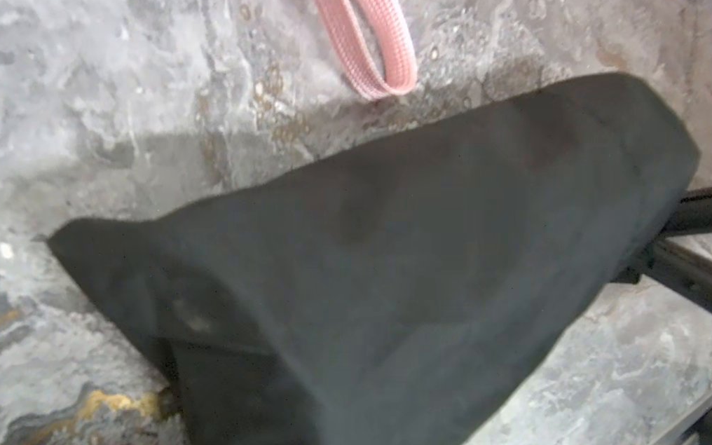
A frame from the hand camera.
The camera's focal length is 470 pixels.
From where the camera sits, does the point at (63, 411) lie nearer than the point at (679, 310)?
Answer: Yep.
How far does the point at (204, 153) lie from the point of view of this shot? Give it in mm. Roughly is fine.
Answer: ~98 millimeters.
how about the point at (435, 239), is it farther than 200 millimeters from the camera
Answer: Nope.
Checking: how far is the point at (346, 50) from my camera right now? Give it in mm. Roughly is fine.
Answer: ~116 millimeters.
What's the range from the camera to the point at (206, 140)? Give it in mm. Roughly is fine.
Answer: ~98 millimeters.
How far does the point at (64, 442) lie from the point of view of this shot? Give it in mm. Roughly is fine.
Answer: ~75 millimeters.
